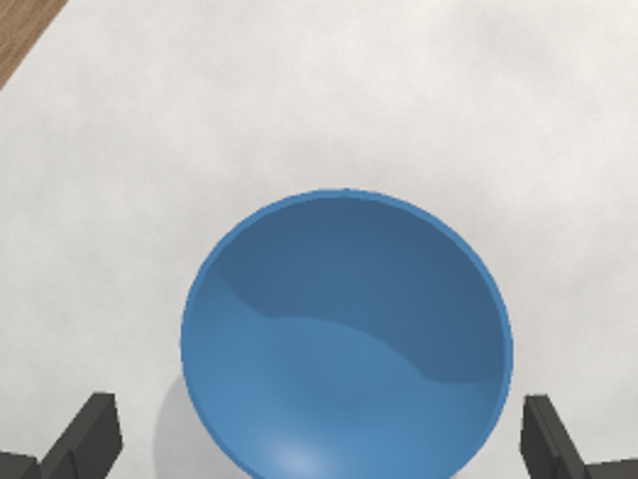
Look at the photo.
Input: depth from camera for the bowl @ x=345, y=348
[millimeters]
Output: 268 millimeters.
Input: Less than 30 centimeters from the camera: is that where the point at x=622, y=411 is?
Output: Yes.
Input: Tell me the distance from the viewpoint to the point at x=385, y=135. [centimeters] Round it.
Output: 26 centimeters.
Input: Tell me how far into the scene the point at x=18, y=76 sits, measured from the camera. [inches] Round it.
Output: 11 inches.
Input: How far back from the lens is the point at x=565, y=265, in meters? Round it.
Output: 0.25 meters.
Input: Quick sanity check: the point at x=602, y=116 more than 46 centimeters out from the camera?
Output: No.
